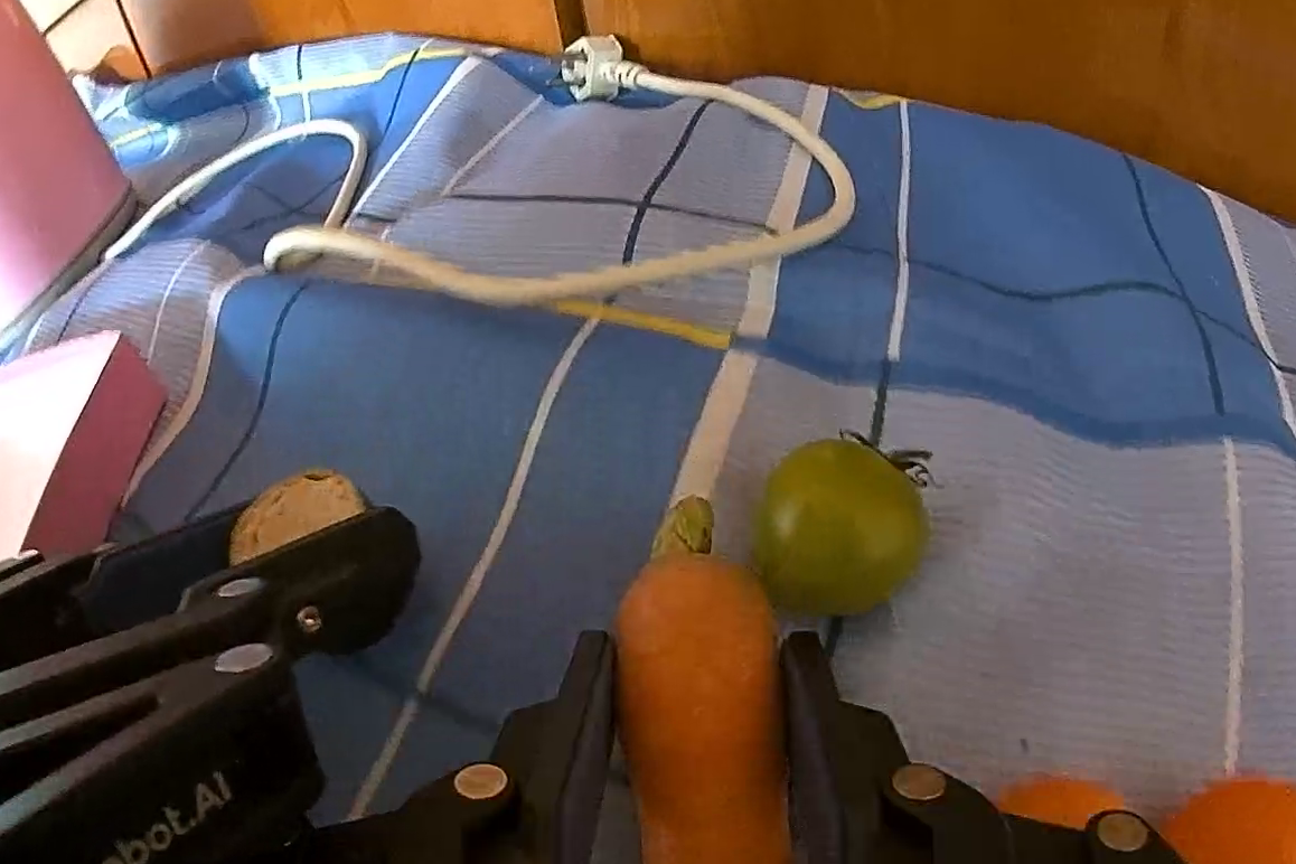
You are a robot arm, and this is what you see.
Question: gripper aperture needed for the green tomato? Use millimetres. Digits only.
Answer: 32

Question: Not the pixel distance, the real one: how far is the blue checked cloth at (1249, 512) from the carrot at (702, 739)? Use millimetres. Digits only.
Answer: 139

